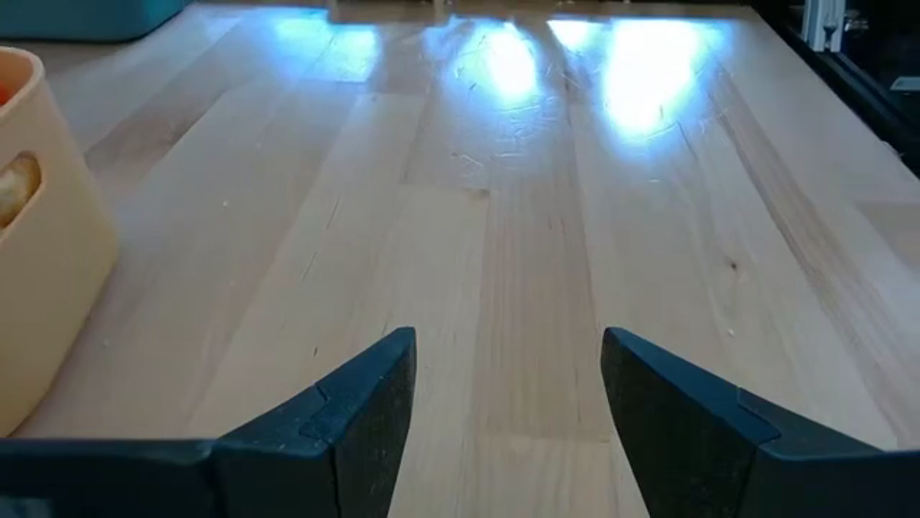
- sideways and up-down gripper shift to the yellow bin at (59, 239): 14.8 cm left / 0.9 cm up
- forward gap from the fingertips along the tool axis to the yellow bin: 5.3 cm
